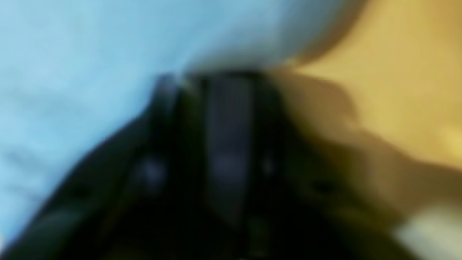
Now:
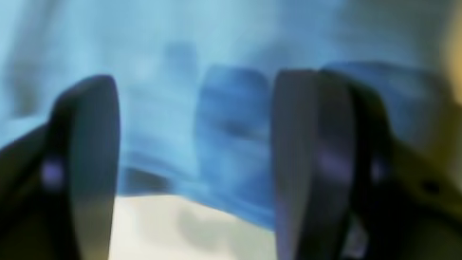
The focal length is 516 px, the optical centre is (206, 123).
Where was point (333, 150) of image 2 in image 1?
on the gripper
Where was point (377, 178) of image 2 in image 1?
on the gripper
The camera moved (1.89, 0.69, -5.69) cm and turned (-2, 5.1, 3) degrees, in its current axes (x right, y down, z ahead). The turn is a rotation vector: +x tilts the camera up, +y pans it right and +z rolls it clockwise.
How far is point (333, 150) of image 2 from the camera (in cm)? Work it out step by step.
In image 1: it moves with the camera, so can't triangulate
Depth by eye ≈ 8.1 cm
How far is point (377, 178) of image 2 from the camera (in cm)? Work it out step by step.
In image 1: it moves with the camera, so can't triangulate
Depth by eye ≈ 8.2 cm
